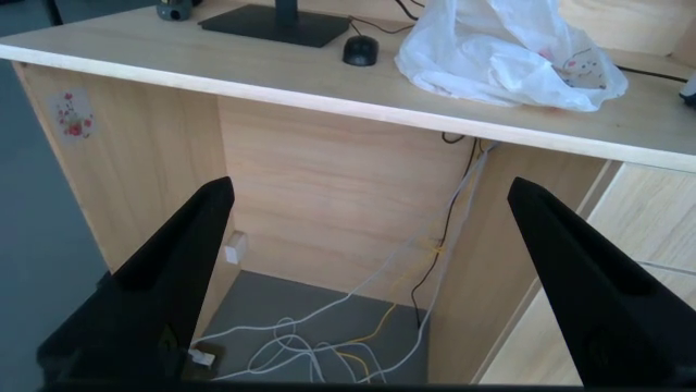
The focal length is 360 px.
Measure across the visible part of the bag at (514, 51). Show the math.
True size ≈ 27.3 cm
Edge pixels: (401, 43), (611, 59)
Apparent size = sqrt((611 - 401)^2 + (59 - 43)^2) = 211 px
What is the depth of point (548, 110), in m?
0.424
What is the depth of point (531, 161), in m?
0.595
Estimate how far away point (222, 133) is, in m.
1.034
